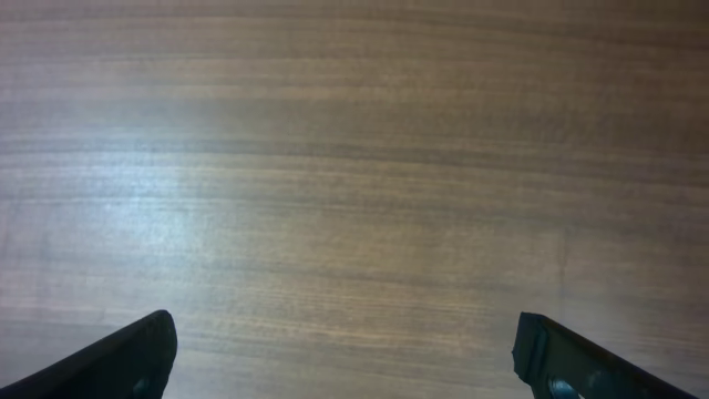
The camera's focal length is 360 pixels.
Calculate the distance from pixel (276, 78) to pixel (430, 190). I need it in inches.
6.7 inches

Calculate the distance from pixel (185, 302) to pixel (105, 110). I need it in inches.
7.7 inches

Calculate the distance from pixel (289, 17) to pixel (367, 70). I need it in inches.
3.6 inches

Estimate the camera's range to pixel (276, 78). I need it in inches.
12.9 inches

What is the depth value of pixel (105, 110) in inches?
13.2 inches

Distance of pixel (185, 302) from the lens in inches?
11.8 inches

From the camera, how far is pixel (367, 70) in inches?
12.7 inches

